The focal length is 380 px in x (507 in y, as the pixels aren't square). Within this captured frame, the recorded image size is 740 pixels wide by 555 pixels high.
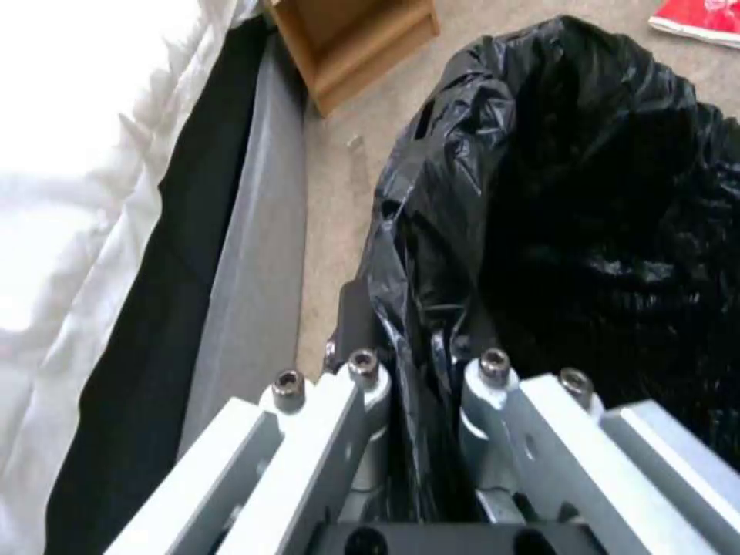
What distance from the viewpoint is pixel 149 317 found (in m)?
0.467

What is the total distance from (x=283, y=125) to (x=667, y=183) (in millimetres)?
929

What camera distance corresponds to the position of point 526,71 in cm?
15.0

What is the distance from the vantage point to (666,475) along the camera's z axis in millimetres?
65

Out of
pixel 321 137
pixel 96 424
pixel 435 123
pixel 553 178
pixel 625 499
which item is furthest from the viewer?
pixel 321 137

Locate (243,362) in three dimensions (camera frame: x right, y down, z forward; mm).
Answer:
(-187, 98, 560)

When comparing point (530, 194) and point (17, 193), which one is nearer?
point (530, 194)

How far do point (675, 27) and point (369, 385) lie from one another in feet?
2.694

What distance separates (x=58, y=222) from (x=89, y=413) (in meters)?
0.139

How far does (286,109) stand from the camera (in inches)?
41.56

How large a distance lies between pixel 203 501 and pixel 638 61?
0.203 meters

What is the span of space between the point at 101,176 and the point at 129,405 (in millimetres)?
183

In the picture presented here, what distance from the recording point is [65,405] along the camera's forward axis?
307 millimetres

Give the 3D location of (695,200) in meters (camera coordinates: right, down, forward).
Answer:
(0.162, -0.027, 0.185)

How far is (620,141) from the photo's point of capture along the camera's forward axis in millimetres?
171

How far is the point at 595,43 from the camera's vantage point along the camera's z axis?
156 millimetres

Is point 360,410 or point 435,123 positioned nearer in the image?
point 360,410

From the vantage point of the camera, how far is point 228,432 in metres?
0.077

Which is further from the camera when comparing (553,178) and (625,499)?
(553,178)

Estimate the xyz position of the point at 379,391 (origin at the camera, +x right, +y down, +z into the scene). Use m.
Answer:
(0.002, 0.021, 0.090)

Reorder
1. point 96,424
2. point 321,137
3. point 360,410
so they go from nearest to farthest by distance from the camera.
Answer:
point 360,410, point 96,424, point 321,137

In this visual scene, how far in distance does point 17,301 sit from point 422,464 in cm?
34.7

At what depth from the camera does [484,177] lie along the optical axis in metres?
0.122
